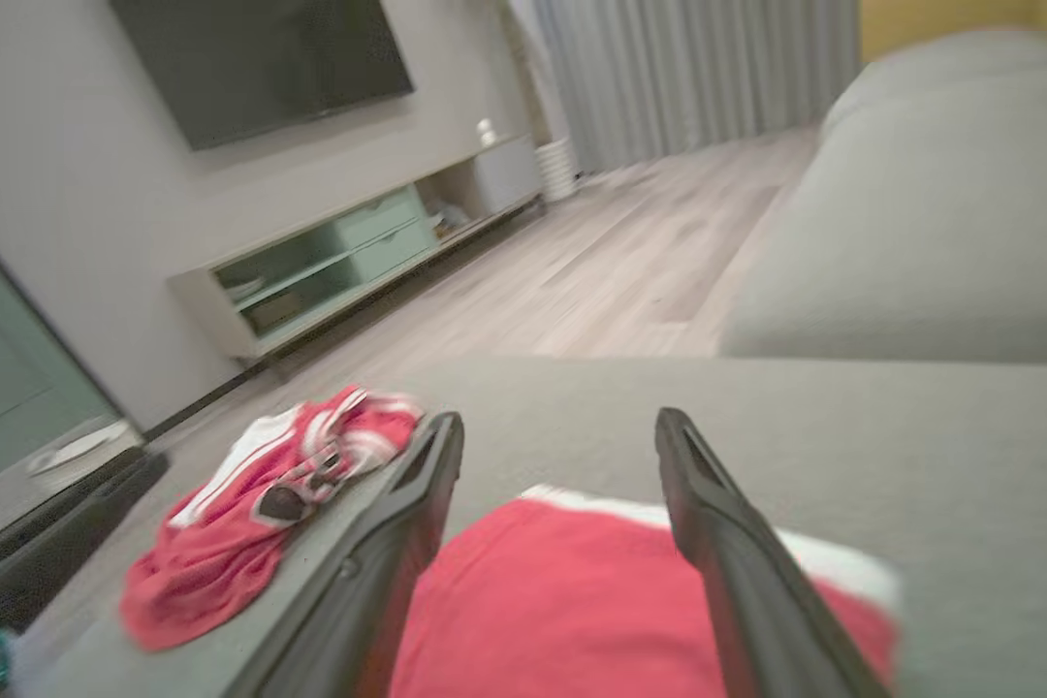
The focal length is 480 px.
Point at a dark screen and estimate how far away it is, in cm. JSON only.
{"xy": [262, 58], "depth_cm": 193.8}
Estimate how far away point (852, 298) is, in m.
0.454
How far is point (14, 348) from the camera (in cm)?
159.7
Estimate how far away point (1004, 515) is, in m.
0.193
